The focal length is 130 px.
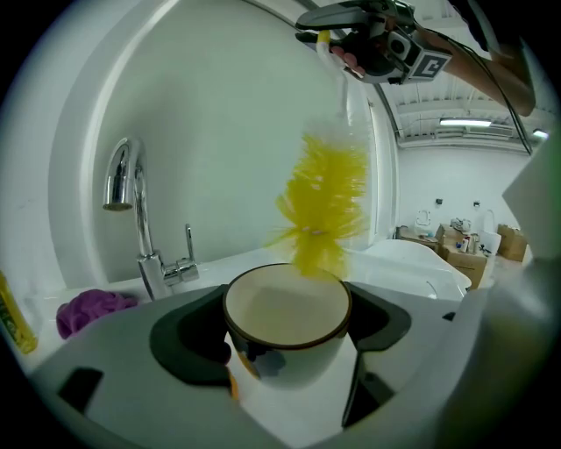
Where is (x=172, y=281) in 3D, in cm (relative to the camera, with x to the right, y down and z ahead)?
(-19.4, 10.6, 18.5)

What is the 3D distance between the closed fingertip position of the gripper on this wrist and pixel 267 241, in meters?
0.446

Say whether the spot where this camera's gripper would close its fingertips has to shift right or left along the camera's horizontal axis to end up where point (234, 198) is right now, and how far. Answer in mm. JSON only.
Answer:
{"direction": "left", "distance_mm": 171}

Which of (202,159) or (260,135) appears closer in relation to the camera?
(202,159)

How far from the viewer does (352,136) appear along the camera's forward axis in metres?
1.004

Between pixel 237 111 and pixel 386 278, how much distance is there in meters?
0.727

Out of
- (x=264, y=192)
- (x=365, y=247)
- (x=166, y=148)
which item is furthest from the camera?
(x=365, y=247)

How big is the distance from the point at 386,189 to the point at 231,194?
7.341ft

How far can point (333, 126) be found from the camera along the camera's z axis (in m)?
0.805

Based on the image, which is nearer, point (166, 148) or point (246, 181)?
point (166, 148)

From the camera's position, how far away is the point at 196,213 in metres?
0.370

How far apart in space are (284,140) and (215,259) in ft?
1.876

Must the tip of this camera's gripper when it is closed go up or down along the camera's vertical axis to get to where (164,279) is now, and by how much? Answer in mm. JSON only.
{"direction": "down", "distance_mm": 43}

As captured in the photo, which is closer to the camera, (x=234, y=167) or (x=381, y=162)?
(x=234, y=167)

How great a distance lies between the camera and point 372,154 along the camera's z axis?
3.246 feet

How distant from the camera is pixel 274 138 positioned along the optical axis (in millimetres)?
519

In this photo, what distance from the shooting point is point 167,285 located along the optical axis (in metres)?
0.177

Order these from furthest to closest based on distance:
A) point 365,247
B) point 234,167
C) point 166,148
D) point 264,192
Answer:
point 365,247 > point 264,192 > point 234,167 > point 166,148

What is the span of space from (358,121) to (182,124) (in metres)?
1.362

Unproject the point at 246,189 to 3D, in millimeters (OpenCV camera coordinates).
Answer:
(-127, -120, 470)

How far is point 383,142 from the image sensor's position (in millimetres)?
1615

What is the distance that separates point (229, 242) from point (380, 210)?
2.024 m

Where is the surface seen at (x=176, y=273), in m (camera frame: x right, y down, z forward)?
(-0.185, 0.090, 0.191)

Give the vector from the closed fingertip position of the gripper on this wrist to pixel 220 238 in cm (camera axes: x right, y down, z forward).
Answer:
(-21.4, -0.1, 31.5)

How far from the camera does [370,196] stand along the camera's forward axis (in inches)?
40.41

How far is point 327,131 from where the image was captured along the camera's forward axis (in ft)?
2.494

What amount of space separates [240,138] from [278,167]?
197 millimetres
